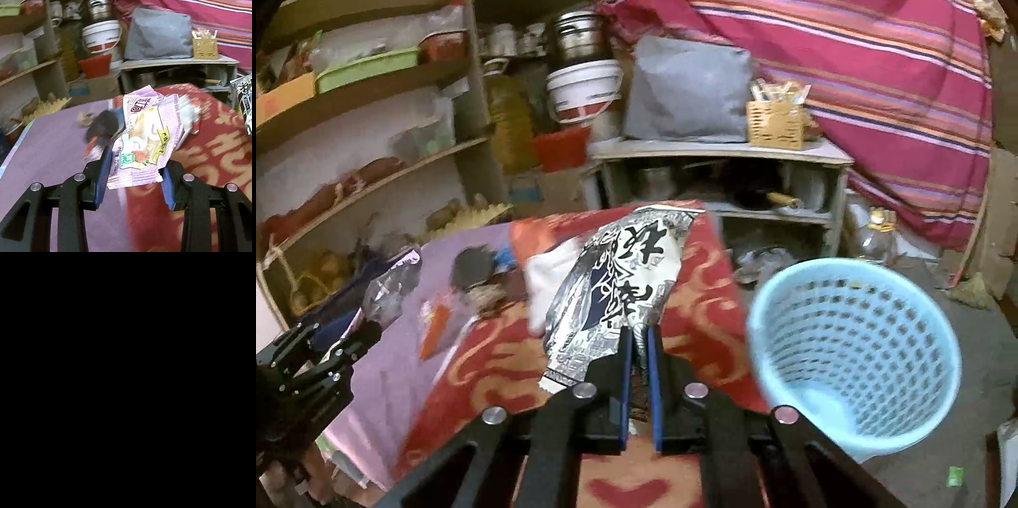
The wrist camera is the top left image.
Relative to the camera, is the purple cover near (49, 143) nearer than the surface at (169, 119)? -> no
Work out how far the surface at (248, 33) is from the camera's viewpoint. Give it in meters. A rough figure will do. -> roughly 0.75 m
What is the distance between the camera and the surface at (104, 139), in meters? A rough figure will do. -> roughly 0.31 m
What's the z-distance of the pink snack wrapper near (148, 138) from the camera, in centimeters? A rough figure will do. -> roughly 12 cm
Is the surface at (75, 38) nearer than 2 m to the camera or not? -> yes
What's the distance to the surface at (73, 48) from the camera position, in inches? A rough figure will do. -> roughly 41 in
